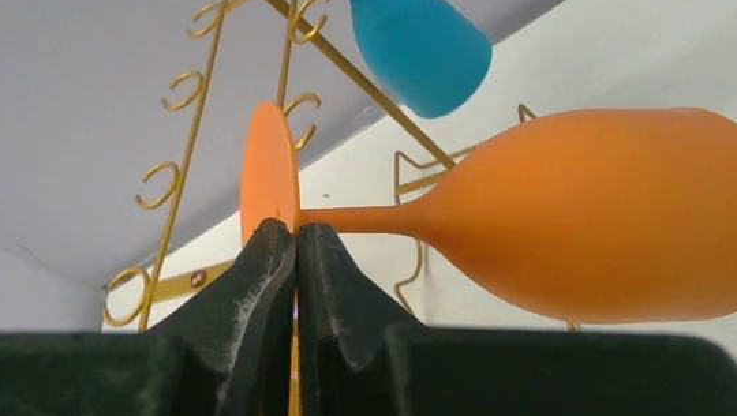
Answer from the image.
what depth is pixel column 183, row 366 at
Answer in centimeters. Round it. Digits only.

4

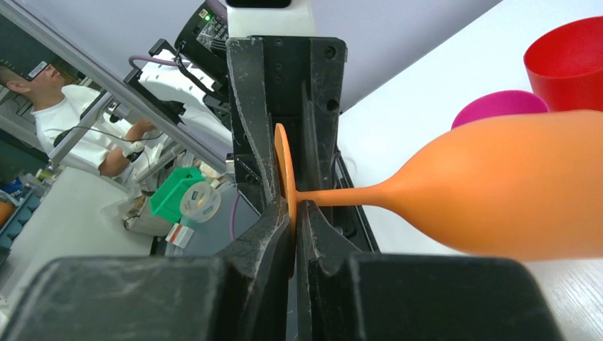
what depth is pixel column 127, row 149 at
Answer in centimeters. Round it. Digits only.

136

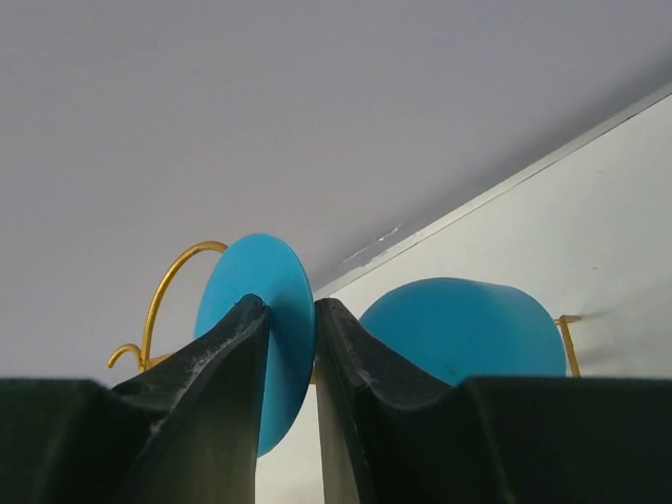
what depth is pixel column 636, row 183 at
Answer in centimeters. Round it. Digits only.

40

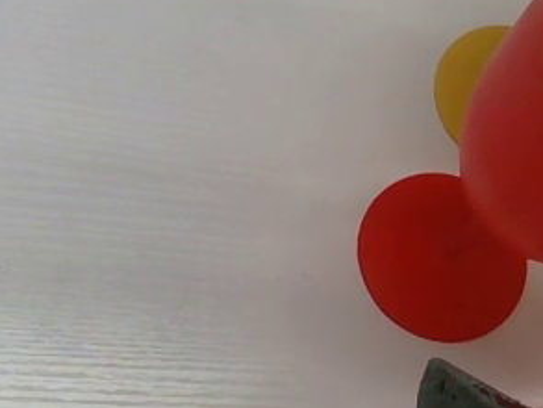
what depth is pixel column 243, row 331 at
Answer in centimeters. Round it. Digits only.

32

